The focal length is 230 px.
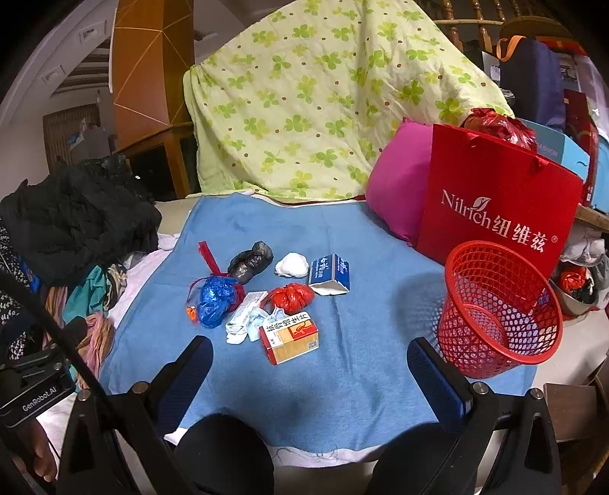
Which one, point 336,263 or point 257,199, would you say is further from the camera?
point 257,199

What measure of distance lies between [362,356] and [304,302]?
13.9 cm

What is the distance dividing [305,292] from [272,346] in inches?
5.13

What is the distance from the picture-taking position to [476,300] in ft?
1.243

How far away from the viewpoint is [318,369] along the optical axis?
13.01 inches

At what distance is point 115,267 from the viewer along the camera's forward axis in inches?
22.61

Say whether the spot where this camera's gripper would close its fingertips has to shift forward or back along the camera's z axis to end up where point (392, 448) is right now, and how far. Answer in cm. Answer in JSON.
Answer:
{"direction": "forward", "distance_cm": 9.0}

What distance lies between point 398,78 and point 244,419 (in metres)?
1.074

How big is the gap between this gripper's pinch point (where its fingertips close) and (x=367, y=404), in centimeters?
23.2

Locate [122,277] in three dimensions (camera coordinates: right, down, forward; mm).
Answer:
(-593, 32, 566)

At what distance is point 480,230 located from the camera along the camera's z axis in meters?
0.363

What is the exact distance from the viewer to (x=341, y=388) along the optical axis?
0.994 ft

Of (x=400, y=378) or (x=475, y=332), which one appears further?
(x=400, y=378)

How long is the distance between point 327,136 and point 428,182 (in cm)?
73.2

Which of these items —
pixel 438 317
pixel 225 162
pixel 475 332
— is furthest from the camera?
pixel 225 162

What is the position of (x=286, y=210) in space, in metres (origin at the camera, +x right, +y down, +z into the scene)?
(-0.081, -0.209, 0.839)

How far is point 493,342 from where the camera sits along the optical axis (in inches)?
7.56

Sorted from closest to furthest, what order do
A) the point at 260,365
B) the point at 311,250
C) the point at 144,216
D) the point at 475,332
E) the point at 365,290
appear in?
the point at 475,332
the point at 260,365
the point at 365,290
the point at 311,250
the point at 144,216

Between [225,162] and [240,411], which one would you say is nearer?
[240,411]

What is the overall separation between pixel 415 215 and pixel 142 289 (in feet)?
2.479

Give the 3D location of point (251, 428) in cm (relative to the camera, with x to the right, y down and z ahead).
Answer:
(-8.1, 22.5, 26.4)

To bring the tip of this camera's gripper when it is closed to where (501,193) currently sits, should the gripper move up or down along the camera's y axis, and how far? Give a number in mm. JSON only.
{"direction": "up", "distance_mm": 166}

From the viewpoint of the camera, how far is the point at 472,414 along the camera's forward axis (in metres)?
0.050

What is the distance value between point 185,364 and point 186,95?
1.371 m

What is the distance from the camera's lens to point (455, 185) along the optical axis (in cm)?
37.6

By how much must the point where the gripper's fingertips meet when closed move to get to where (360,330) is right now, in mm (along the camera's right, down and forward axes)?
(87, 71, 254)

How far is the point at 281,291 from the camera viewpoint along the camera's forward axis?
0.404 meters
